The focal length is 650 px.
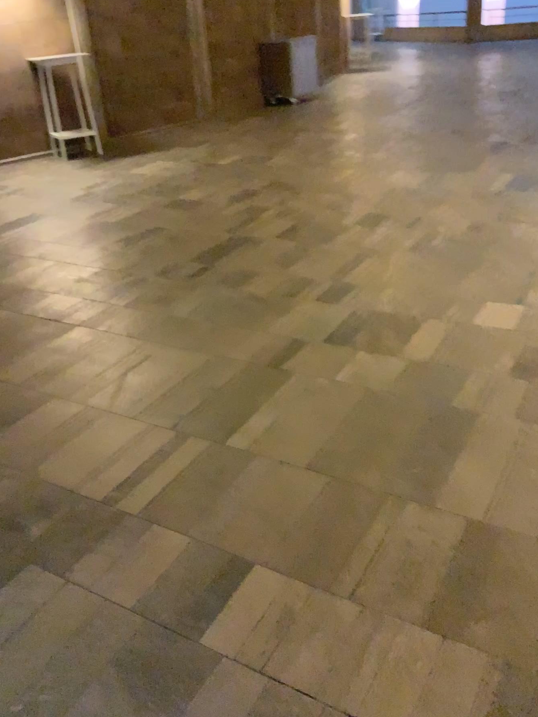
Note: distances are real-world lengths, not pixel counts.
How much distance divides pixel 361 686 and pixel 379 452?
94 cm

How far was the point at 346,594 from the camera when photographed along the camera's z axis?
5.91 feet

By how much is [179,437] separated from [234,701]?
1152 mm

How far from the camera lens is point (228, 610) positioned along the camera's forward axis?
1.79m

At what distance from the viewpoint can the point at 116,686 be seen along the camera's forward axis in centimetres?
162

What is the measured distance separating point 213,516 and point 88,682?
634 mm

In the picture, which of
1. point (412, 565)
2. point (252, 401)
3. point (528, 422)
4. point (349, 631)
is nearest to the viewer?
point (349, 631)

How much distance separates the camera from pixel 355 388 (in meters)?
2.77

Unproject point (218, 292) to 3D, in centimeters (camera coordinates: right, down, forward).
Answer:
(-30, -39, 382)

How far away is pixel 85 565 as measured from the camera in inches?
78.0

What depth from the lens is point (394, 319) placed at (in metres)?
3.33

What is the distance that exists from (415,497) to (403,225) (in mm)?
2770

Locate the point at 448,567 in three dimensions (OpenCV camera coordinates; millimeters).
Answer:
(517, 600, 1864)

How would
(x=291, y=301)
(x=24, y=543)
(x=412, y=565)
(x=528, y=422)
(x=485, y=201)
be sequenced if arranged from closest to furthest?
(x=412, y=565) → (x=24, y=543) → (x=528, y=422) → (x=291, y=301) → (x=485, y=201)

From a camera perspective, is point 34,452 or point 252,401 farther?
point 252,401

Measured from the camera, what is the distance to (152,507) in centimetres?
220

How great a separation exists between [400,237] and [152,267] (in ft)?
5.49

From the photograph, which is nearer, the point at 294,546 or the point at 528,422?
the point at 294,546

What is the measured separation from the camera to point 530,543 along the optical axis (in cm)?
192

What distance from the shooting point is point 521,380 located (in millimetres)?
2740

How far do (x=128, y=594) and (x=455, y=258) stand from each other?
290cm

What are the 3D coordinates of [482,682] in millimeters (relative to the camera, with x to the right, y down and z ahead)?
(504, 765, 1537)
